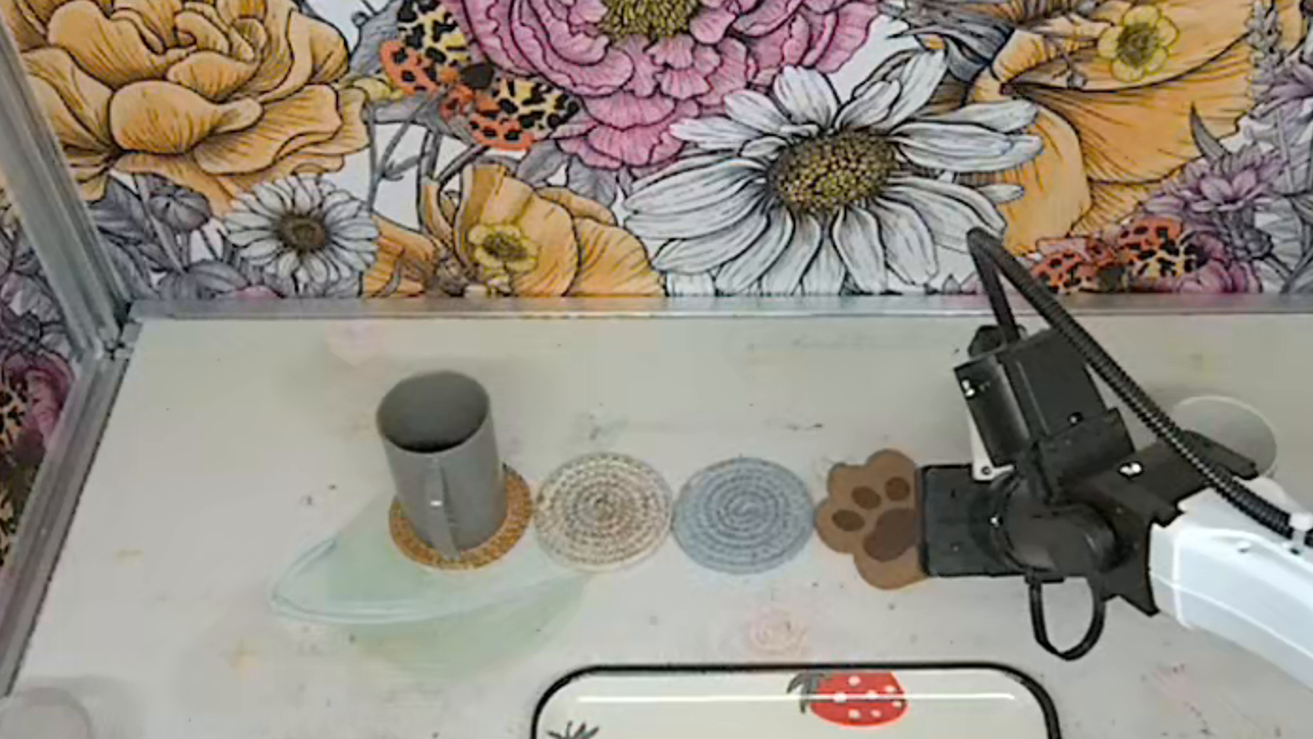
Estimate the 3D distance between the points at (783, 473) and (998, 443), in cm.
39.3
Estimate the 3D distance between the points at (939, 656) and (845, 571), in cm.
9.8
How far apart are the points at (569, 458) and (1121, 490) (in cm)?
56.1
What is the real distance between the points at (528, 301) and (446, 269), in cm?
7.7
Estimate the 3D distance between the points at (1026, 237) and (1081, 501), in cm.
60.2
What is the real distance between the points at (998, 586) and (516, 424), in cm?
40.8
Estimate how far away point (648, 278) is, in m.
1.272
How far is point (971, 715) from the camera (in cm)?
98.7
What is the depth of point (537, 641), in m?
1.032
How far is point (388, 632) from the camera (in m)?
1.040
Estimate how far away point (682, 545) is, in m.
1.091
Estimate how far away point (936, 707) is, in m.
0.990
